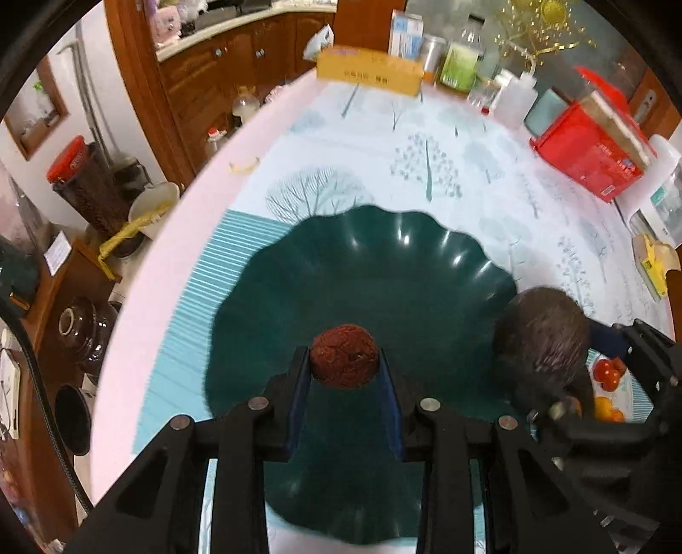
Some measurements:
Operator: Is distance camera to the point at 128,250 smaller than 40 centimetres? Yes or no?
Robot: no
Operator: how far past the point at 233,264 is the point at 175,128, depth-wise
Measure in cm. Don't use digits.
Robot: fifty-five centimetres
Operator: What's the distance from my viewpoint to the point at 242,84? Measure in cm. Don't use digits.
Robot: one hundred ten centimetres
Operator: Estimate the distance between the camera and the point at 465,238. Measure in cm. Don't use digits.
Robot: nineteen centimetres
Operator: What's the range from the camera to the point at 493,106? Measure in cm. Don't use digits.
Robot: thirty-six centimetres
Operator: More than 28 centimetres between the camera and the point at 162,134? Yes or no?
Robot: yes
